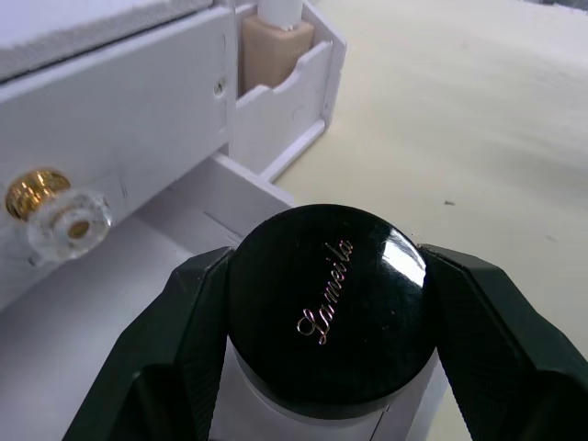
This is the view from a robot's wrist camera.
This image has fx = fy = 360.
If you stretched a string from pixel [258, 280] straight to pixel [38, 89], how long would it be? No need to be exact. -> 6cm.
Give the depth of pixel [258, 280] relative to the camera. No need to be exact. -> 8cm.
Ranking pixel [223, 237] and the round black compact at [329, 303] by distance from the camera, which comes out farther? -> Pixel [223, 237].
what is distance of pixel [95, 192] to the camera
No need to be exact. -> 10cm.
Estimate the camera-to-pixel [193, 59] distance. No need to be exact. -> 11cm.
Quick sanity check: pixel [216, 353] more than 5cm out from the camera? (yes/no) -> Yes.
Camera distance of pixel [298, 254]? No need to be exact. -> 9cm.
